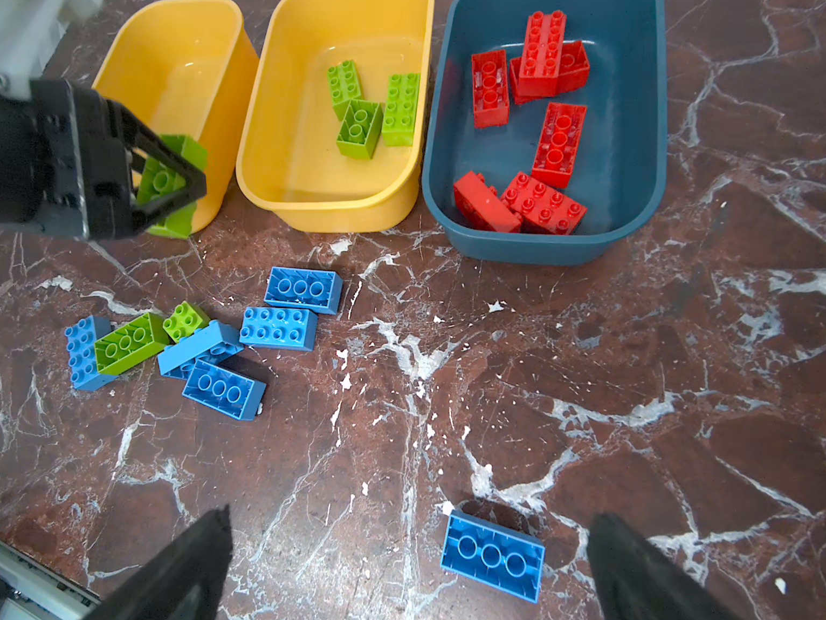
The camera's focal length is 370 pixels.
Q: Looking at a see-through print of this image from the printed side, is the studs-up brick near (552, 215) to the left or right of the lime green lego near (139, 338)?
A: Right
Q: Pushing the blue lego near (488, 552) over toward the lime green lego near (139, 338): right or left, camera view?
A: Left
